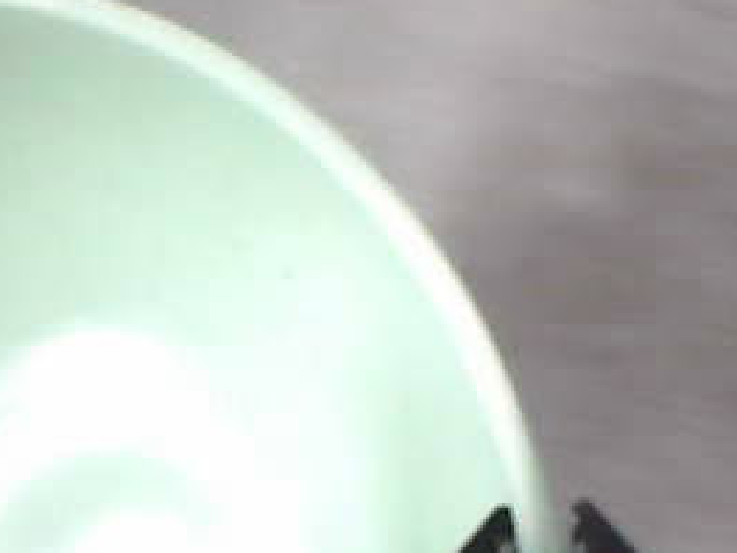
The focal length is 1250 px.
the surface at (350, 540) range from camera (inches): 6.8
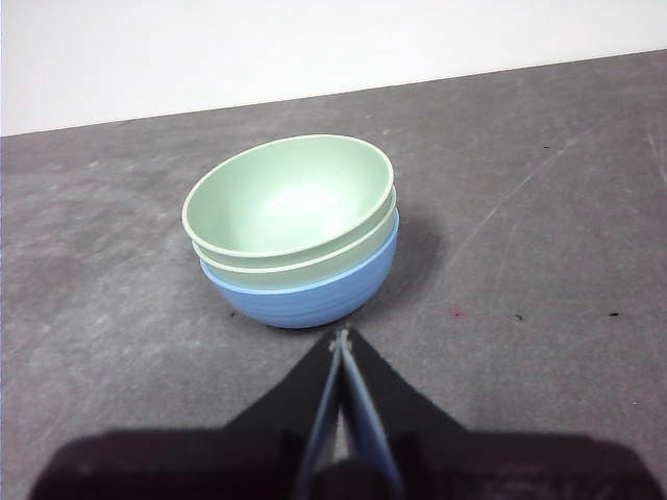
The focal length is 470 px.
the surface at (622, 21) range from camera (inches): 24.9
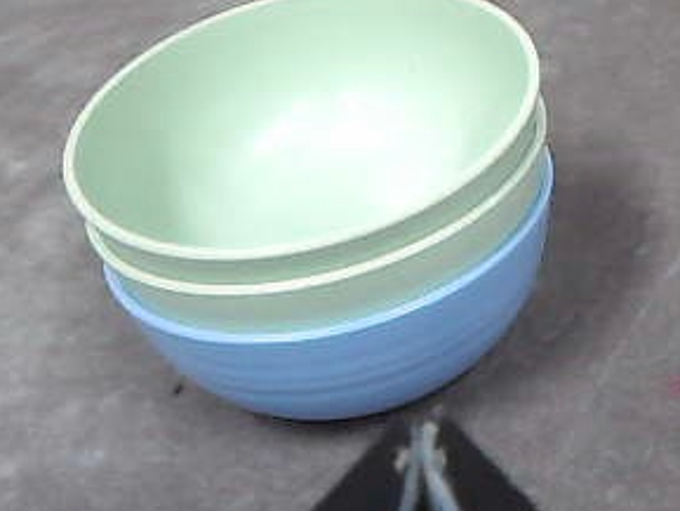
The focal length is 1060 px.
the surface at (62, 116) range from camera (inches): 21.5
